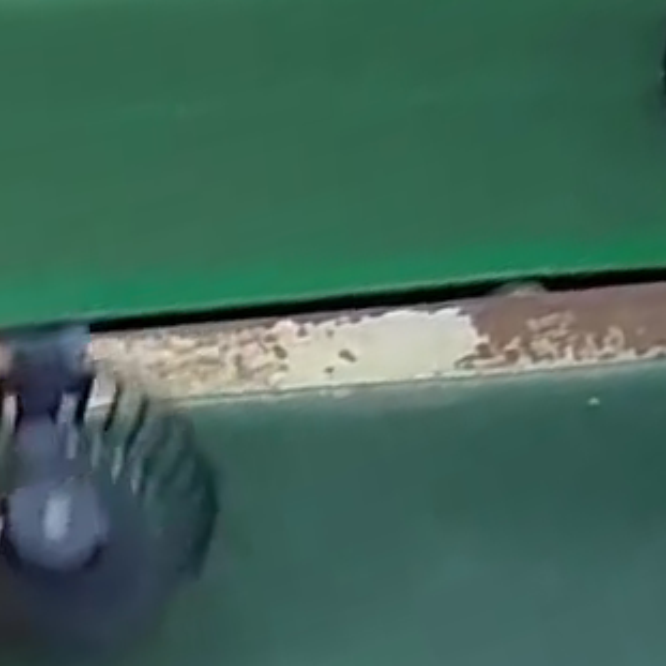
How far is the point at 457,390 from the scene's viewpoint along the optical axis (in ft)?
1.722

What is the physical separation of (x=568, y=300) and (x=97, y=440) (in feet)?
0.682

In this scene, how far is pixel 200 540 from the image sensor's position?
1.635 ft

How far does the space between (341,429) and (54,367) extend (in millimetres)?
128

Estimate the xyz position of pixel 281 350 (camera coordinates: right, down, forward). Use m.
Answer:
(-0.019, 0.007, 0.525)

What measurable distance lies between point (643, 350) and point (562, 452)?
5.9 centimetres

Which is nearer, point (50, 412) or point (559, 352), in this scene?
point (50, 412)

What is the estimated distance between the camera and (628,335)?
545mm

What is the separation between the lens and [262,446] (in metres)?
0.510

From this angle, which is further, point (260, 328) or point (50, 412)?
point (260, 328)

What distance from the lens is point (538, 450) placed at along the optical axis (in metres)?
0.520

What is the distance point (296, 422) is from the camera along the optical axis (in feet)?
1.682

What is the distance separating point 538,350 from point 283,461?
0.108 metres

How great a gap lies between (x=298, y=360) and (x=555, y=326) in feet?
0.336

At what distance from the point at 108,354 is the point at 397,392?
0.360 ft

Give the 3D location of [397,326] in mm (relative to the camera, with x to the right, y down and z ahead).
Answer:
(25, -2, 533)

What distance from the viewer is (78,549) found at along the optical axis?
40.4cm

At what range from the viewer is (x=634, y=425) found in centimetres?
51.9

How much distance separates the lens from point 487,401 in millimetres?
523

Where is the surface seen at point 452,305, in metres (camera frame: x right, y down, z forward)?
(0.047, -0.010, 0.546)
